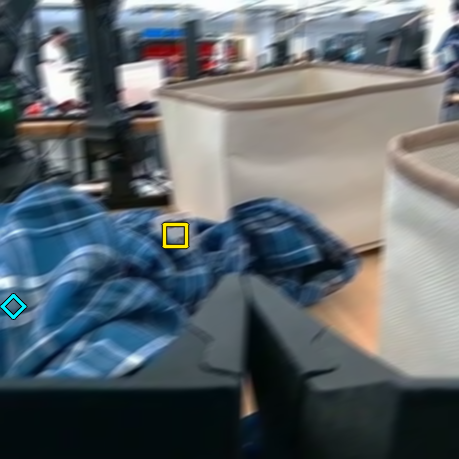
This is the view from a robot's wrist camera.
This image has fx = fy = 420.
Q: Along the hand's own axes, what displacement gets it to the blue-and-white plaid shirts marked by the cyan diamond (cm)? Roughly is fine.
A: Left: 10 centimeters, down: 5 centimeters and forward: 7 centimeters
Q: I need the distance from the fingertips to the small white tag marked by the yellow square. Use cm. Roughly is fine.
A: 24 centimeters
